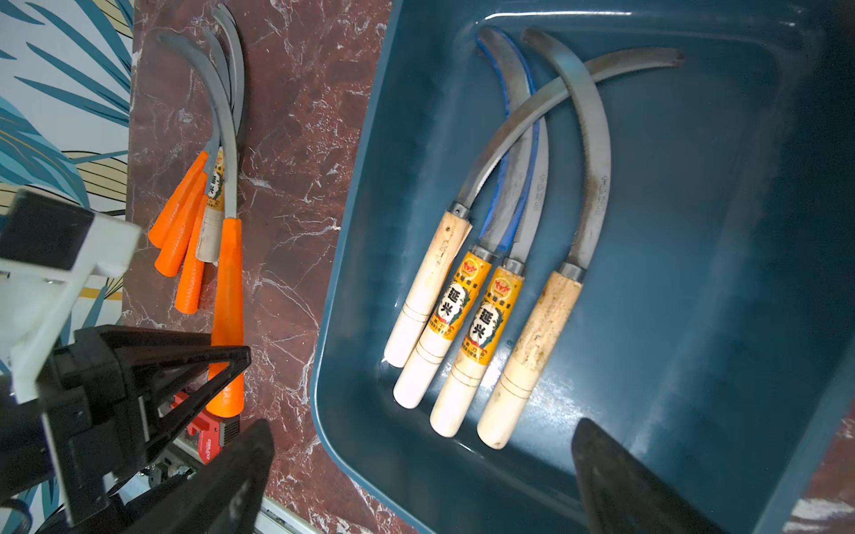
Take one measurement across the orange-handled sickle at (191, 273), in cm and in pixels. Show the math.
Real size ≈ 12.9 cm
Opposite edges: (185, 314), (201, 208)
Size in the image = √((201 - 185)² + (314 - 208)²) = 107 px
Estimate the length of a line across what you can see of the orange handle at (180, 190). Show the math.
Real size ≈ 13.5 cm
Opposite edges: (153, 243), (200, 152)
Size in the image = √((200 - 153)² + (243 - 152)²) = 102 px
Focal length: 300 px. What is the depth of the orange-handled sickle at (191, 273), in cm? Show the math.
Distance = focal length × real size / size in the image = 300 × 12.9 / 107 = 36.2 cm
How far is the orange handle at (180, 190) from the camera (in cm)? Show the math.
Distance = focal length × real size / size in the image = 300 × 13.5 / 102 = 39.7 cm
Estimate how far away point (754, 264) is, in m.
0.171
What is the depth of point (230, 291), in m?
0.233
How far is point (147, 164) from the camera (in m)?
0.437
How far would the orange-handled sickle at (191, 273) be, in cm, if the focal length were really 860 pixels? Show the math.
Distance = focal length × real size / size in the image = 860 × 12.9 / 107 = 103.7 cm
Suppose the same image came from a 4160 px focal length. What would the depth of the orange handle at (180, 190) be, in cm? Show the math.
Distance = focal length × real size / size in the image = 4160 × 13.5 / 102 = 550.6 cm
